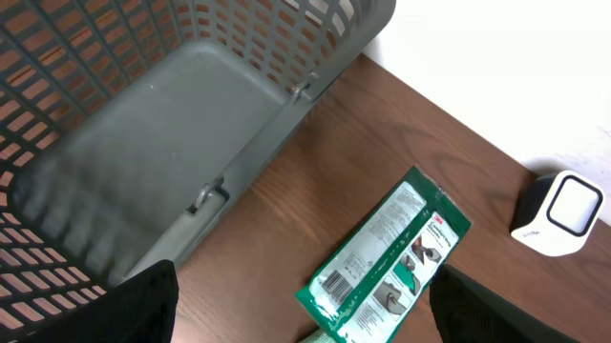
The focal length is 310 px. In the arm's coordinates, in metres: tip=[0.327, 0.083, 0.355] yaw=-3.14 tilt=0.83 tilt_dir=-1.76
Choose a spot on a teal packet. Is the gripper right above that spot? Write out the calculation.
Teal packet: at (359, 295)
Going straight down, the gripper lands at: (251, 285)
Gap right in the picture ≈ 0.146 m
Gap up in the picture ≈ -0.012 m
Picture right, in the arm's axes = (cos(yaw), sin(yaw)) = (cos(-3.14), sin(-3.14)) = (-1.000, -0.002)
Picture up, in the arm's axes = (-sin(yaw), cos(yaw)) = (0.002, -1.000)
Move = gap right * picture right + gap up * picture up = 0.146 * (-1.000, -0.002) + (-0.012) * (0.002, -1.000) = (-0.146, 0.012) m
Target = tip + move = (0.327, 0.083) + (-0.146, 0.012) = (0.181, 0.095) m
Length of the move = sqrt((-0.146)^2 + 0.012^2) = 0.146 m
Lined up (within 0.02 m)? 0.146 >= 0.02, so no
